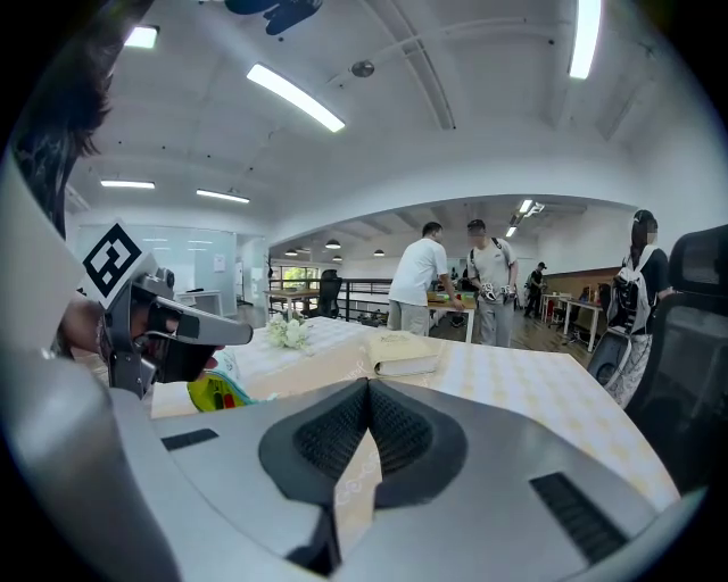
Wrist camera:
The distance between the camera and pixel (393, 204) comes out to 2.54 metres.
Pixel (443, 186) has a depth from the camera of 2.09 metres.
Along the optical axis, pixel (334, 279) is offset behind pixel (223, 332) by 2.45 metres.
Pixel (491, 256) has a depth from the camera of 1.59 metres.
Pixel (502, 263) is at a depth of 1.55 metres.
Straight-line distance, pixel (502, 263) to pixel (324, 293): 2.35 metres.
